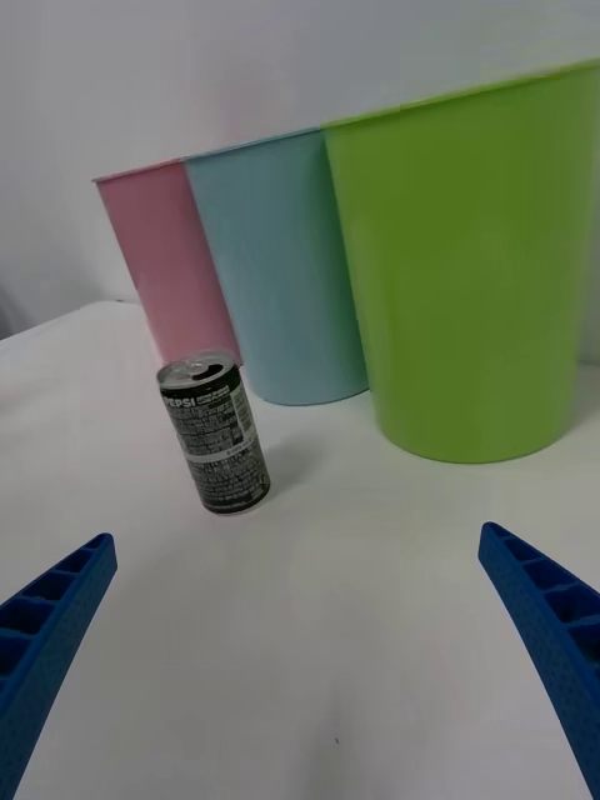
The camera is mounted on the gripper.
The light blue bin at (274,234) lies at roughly 37.6 cm from the camera.
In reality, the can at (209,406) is 4.8 cm wide.
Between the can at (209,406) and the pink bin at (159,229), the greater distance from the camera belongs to the pink bin.
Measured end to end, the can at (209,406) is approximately 11.0 cm.
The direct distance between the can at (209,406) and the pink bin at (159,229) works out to 26.1 cm.
